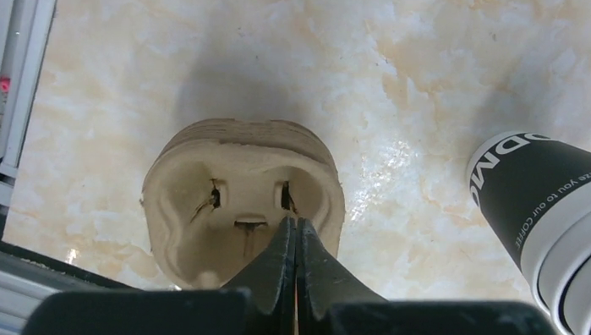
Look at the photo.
At what distance from the camera does point <541, 300> appear? 18.7 cm
Which sits closer to the camera, point <272, 254> or point <423, 119>, in this frame? point <272, 254>
Find the distance between point <238, 19> and the camera. 22.7 cm
